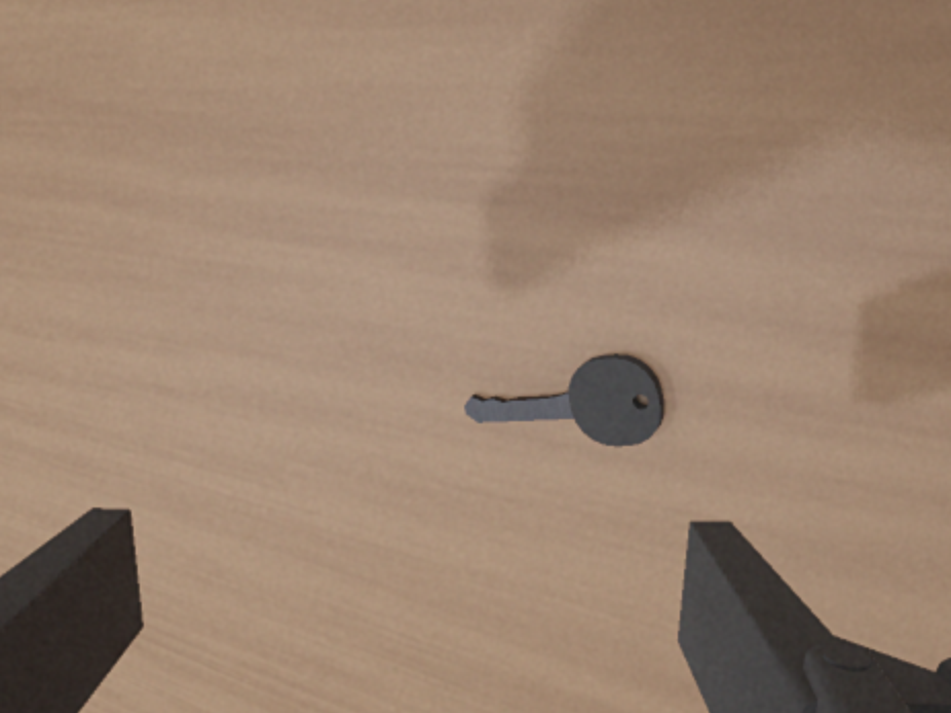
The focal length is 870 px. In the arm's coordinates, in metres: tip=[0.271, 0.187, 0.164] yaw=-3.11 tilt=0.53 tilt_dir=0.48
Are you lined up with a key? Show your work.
Key: pixel (590, 401)
Where the gripper would land: (615, 365)
Error right in the picture ≈ -0.005 m
Error up in the picture ≈ -0.011 m
Picture right, in the arm's axes = (cos(yaw), sin(yaw)) = (cos(-3.11), sin(-3.11)) = (-1.000, -0.032)
Picture up, in the arm's axes = (-sin(yaw), cos(yaw)) = (0.032, -1.000)
Move = error right × picture right + error up × picture up = -0.005 × (-1.000, -0.032) + (-0.011) × (0.032, -1.000) = (0.005, 0.011) m
Goal = tip + move = (0.271, 0.187) + (0.005, 0.011) = (0.276, 0.198) m
Distance to move = √(0.005² + 0.011²) = 0.012 m
Lined up (within 0.02 m)? 0.012 < 0.02, so yes
